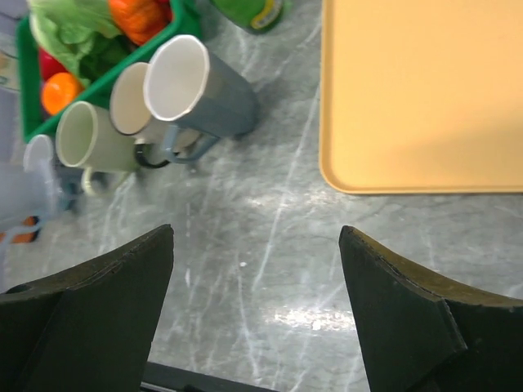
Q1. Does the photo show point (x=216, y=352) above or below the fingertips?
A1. below

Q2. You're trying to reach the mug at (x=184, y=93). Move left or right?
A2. left

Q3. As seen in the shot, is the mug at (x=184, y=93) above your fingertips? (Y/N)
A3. Y

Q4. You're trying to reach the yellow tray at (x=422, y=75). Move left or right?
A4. right

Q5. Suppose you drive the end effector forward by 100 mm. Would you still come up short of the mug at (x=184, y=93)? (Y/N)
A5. Y

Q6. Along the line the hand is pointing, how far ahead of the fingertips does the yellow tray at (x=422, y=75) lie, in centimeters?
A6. 19.8 cm

